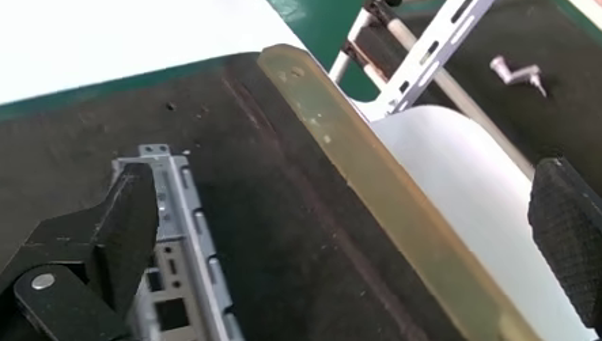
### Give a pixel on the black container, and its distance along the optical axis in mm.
I can't tell, because I don't see any black container.

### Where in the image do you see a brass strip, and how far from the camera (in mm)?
(370, 182), 345 millimetres

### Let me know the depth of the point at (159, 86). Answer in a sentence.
The distance from the camera to the point at (159, 86) is 348 millimetres.

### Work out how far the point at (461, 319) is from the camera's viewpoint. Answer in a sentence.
In this image, the depth of the point at (461, 319) is roughly 317 millimetres.

